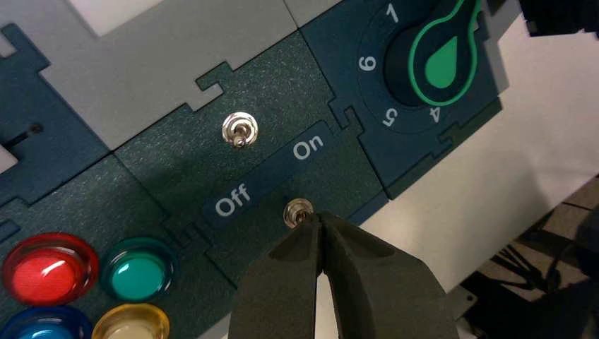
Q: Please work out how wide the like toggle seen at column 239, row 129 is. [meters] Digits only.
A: 0.017
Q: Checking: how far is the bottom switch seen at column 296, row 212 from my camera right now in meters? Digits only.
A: 0.163
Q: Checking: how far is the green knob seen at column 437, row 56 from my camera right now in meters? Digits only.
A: 0.149
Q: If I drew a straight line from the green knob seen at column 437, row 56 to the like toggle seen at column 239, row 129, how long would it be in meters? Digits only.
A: 0.103
